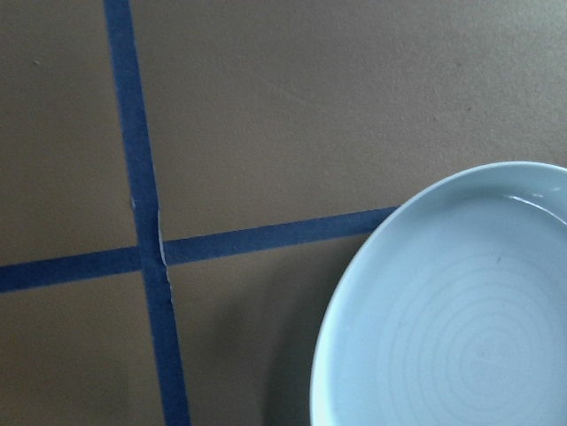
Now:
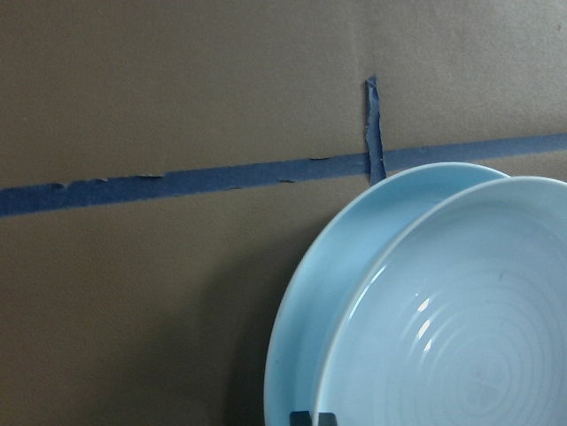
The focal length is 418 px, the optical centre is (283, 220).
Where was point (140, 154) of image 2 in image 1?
out of view
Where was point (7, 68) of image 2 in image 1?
out of view
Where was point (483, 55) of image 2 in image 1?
out of view
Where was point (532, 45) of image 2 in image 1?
out of view
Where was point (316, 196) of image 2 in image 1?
out of view
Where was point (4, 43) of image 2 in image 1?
out of view
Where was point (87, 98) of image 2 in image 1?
out of view
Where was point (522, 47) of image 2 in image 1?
out of view
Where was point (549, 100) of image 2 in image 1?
out of view
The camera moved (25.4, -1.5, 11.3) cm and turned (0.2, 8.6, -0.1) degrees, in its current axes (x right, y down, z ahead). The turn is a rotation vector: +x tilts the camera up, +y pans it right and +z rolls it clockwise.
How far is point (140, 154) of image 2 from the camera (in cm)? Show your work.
In image 1: out of view, so can't triangulate
Depth by eye ~ 16.3 cm
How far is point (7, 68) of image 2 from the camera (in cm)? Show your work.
In image 1: out of view, so can't triangulate
Depth by eye ~ 14.7 cm
